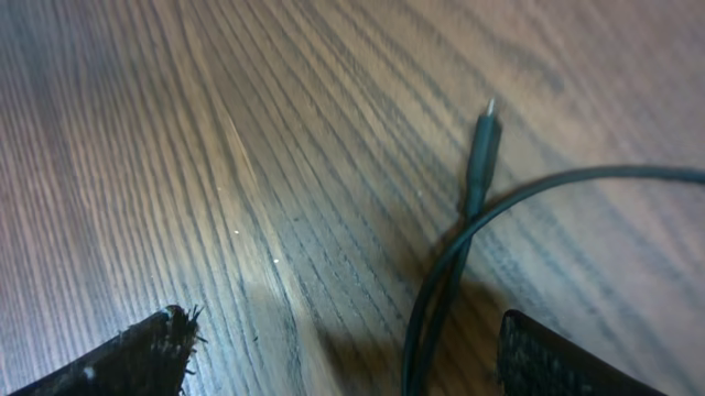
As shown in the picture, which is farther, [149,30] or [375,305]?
[149,30]

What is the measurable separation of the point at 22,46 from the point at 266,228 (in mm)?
152

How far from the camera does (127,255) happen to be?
14.4cm

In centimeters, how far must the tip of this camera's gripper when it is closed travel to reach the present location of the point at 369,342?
3.5

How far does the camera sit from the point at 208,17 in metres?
0.156

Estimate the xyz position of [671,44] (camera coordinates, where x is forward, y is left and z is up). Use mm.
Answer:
(126, -114, 54)

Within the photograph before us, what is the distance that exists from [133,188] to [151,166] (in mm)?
12

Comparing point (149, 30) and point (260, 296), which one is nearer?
point (260, 296)

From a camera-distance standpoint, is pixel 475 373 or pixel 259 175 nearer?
pixel 475 373

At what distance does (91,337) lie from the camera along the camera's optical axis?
0.141 metres

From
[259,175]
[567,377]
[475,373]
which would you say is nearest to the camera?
[567,377]

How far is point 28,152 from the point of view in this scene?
0.519 feet

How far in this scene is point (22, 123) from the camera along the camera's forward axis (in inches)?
6.34

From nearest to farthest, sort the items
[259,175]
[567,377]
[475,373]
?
1. [567,377]
2. [475,373]
3. [259,175]

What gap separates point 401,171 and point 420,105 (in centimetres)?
2.7

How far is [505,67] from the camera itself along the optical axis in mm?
133

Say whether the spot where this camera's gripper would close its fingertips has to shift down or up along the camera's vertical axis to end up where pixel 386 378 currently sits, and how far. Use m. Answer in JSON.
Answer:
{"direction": "down", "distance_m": 0.028}

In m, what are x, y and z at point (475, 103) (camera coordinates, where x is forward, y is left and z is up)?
(0.133, -0.047, 0.035)

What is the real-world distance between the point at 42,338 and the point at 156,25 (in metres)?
0.140

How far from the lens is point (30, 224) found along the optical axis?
15.3cm

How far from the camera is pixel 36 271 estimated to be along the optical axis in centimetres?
14.9

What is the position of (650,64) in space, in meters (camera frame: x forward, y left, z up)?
(0.126, -0.107, 0.047)

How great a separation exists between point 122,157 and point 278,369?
108mm

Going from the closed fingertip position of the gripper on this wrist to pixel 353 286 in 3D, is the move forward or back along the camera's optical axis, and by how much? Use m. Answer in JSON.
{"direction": "forward", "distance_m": 0.034}

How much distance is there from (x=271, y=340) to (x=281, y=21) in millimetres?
128

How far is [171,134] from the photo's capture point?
0.149 meters

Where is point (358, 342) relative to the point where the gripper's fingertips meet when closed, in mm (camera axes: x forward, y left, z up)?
(31, -3, -17)
